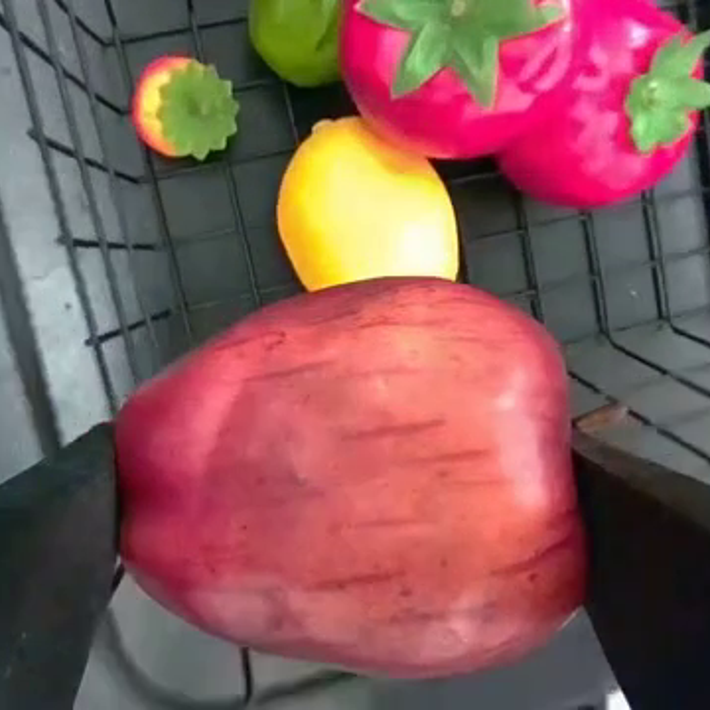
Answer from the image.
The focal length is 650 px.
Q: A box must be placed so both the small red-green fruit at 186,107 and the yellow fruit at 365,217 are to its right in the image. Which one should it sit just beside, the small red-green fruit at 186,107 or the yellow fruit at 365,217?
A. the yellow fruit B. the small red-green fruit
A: B
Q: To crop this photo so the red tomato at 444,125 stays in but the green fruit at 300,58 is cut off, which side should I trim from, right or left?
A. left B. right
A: A
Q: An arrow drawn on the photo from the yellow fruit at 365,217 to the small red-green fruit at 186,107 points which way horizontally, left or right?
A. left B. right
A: A
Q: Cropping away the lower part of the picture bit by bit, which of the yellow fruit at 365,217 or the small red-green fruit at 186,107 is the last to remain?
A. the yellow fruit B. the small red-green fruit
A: B
